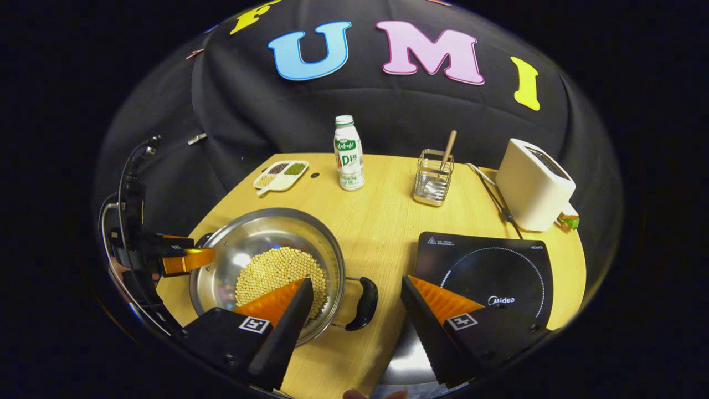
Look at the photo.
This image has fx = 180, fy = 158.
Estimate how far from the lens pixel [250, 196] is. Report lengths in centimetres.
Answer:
Around 49 centimetres
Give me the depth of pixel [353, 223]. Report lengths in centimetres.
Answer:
Around 38 centimetres
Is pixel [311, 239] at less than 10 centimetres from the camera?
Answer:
No
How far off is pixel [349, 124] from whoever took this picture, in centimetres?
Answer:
Around 35 centimetres
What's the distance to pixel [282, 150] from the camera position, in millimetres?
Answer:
Around 722 millimetres
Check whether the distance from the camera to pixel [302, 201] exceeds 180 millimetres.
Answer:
Yes
